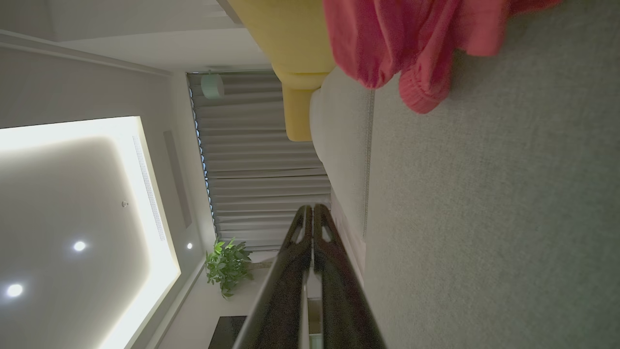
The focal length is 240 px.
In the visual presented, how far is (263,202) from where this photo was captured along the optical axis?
4.050 meters

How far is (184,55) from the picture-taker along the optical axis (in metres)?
2.269

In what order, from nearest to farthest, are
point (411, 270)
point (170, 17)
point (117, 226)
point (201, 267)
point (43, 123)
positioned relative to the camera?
point (411, 270), point (170, 17), point (43, 123), point (117, 226), point (201, 267)

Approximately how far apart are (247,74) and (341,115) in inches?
126.76

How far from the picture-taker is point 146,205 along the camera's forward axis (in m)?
2.933

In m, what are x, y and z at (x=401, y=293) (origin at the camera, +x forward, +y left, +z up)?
(0.272, -0.104, -0.114)

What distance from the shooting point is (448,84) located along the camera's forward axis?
0.507 feet

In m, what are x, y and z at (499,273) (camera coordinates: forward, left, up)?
(0.139, -0.112, -0.047)

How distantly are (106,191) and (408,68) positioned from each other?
10.050ft

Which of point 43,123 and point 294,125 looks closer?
point 43,123

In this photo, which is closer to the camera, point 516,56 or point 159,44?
point 516,56

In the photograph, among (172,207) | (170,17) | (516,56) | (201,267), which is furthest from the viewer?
(201,267)

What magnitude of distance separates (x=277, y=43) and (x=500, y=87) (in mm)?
806

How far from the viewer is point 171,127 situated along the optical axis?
3.423 m

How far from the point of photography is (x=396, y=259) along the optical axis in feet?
0.913

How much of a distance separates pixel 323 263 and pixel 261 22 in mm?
688

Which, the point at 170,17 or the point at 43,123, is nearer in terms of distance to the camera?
the point at 170,17

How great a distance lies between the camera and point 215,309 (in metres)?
3.147

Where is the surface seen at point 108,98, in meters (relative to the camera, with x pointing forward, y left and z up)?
(2.298, 2.005, 0.953)

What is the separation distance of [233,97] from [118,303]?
2.912m

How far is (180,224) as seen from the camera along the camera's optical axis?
141.89 inches

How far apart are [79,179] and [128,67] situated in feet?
4.135

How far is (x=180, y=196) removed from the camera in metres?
3.662
